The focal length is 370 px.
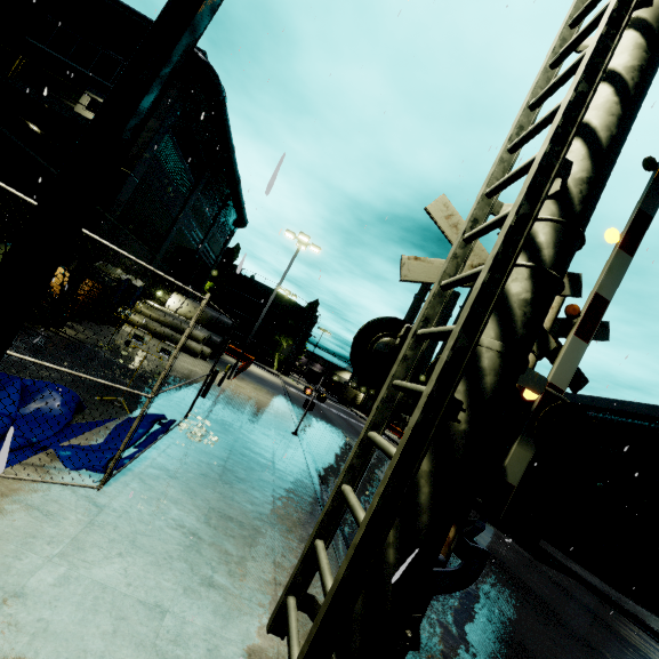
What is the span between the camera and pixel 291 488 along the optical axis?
9032mm

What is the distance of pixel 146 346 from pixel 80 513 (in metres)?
16.9

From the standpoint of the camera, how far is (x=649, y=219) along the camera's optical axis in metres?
4.76

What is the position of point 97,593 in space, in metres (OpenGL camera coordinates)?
(-2.20, -2.50, -3.39)

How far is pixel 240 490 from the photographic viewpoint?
732 cm

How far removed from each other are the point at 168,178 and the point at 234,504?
71.2ft

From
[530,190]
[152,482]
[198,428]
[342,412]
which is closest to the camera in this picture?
[530,190]

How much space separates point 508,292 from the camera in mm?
2752

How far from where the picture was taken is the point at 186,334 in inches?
207

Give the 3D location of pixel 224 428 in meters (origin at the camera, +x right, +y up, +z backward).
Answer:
(-3.23, -3.05, -11.12)

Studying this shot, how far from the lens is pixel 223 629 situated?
12.3 ft

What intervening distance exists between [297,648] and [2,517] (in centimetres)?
341

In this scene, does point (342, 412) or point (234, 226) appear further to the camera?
point (342, 412)

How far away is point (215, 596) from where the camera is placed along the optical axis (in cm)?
413

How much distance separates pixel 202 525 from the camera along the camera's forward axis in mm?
5396

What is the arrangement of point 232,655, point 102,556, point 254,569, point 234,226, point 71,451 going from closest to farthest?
1. point 232,655
2. point 102,556
3. point 254,569
4. point 71,451
5. point 234,226

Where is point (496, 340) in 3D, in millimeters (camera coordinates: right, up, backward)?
(1189, -82, -2644)

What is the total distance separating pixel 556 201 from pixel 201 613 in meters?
5.11

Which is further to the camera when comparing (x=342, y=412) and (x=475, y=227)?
(x=342, y=412)

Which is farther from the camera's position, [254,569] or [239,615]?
[254,569]

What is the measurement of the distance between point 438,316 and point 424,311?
132 mm

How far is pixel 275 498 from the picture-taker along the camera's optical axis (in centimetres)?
787

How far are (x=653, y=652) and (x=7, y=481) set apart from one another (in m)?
19.2
